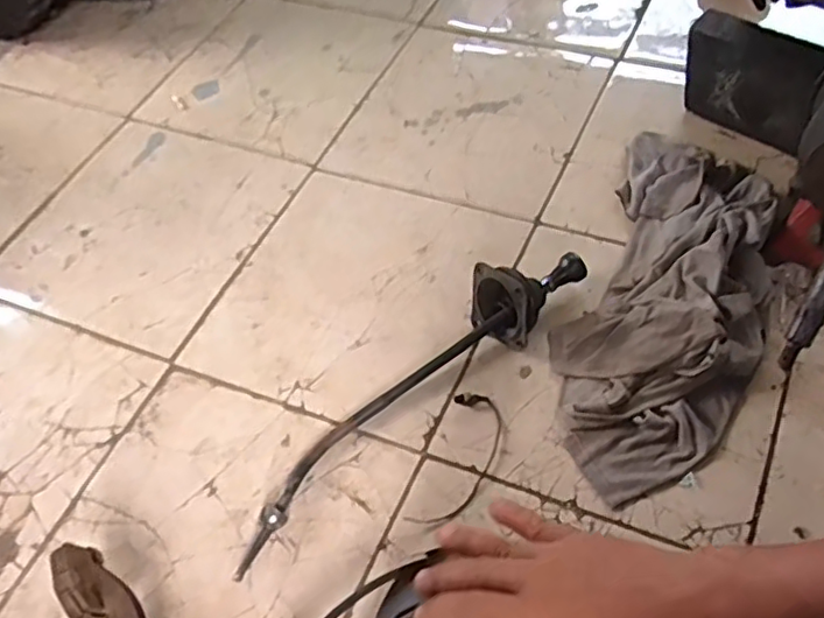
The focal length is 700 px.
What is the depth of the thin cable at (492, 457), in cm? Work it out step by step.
Endpoints: (484, 395), (434, 527)
Actual size ≈ 18.2 cm
Size in the image = √((484 − 434)² + (527 − 395)²) = 141 px
Depth = focal length × actual size / size in the image = 700 × 18.2 / 141 = 90.4 cm
